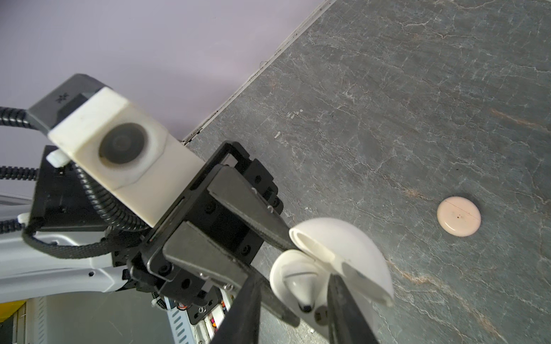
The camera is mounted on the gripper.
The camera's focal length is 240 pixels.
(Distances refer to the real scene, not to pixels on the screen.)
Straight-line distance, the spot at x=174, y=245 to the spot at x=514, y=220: 398mm.
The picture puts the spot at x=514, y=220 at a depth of 293mm.
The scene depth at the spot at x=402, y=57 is 419mm.
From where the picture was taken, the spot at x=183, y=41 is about 485mm away.
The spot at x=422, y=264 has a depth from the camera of 327mm.
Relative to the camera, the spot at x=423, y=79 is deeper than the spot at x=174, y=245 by 255mm.
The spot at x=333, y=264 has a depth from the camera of 98mm.
